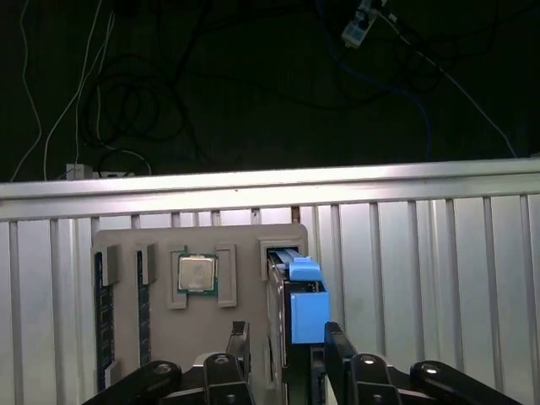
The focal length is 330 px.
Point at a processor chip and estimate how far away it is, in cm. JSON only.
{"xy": [196, 269], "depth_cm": 31.0}
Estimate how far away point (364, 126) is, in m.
1.188
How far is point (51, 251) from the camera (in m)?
0.326
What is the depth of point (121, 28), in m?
1.175
